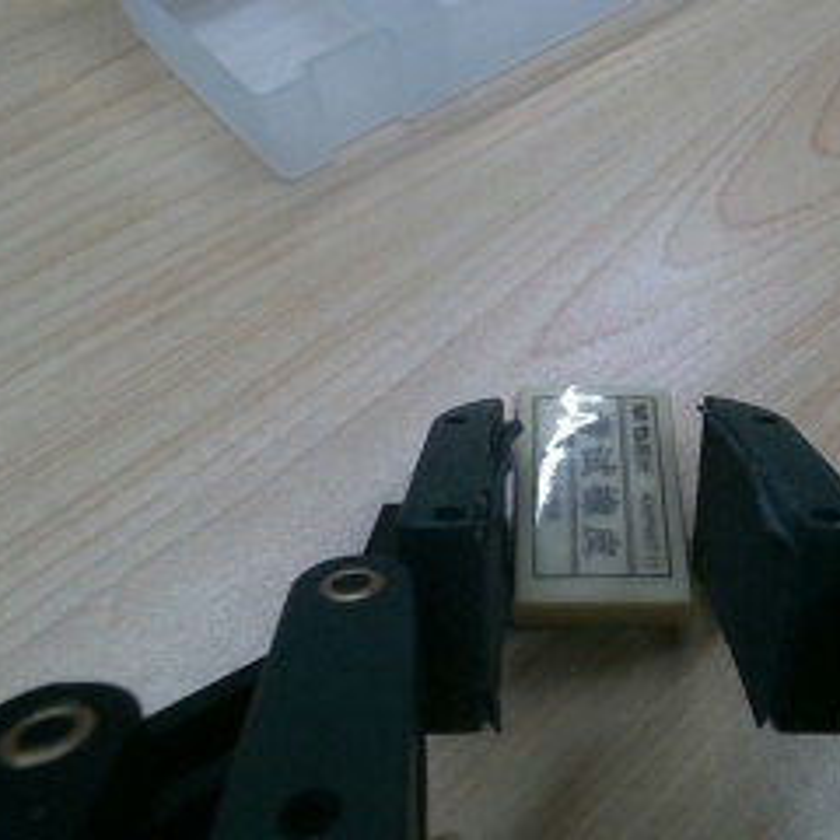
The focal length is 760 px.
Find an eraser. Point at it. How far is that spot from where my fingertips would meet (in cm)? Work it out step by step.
Where the fingertips would meet: at (597, 463), depth ~ 11.2 cm
Eraser: at (596, 498), depth ~ 9.3 cm
Ahead = object depth - fingertip depth = 9.3 - 11.2 = -1.9 cm
Right of the fingertips ~ -0.2 cm
Down from the fingertips ~ 0.3 cm
Distance = sqrt(ahead**2 + right**2 + down**2) = sqrt((-1.9)**2 + (-0.2)**2 + 0.3**2) = 1.9 cm
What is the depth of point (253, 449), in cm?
12.0
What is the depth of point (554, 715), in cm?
9.9
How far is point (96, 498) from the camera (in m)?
0.116
